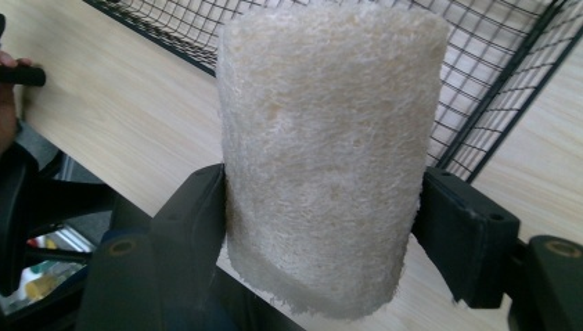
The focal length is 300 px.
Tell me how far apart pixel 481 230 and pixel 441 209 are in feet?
0.049

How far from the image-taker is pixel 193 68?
0.303 metres

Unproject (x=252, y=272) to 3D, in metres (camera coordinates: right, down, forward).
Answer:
(-0.011, 0.031, 0.088)

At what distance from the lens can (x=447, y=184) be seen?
3.26 inches

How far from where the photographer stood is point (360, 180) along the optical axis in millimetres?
70

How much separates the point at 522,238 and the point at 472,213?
211 mm

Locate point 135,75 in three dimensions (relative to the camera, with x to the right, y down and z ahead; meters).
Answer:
(-0.172, -0.099, 0.329)

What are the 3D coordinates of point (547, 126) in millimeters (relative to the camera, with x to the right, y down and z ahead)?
(182, -28, 212)

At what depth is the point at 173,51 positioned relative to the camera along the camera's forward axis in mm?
211

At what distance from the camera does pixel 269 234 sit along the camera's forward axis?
7.9 cm

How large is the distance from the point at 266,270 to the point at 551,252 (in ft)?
0.215

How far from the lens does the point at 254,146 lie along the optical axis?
7.1 centimetres

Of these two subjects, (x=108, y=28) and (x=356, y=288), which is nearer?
(x=356, y=288)

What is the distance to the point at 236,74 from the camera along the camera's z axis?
66 millimetres

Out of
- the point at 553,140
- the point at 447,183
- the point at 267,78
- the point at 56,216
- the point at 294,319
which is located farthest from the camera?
the point at 56,216

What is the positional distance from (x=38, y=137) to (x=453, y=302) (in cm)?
156.1

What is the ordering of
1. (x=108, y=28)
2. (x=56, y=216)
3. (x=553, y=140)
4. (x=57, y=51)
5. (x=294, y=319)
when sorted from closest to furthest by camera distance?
(x=553, y=140), (x=294, y=319), (x=108, y=28), (x=57, y=51), (x=56, y=216)

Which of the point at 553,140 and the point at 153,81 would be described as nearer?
the point at 553,140

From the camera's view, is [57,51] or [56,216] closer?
[57,51]

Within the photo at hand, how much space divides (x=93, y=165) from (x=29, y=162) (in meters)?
0.115

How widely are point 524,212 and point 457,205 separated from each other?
202 mm

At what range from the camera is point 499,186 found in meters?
0.227

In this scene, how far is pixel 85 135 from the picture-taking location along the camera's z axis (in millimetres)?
367
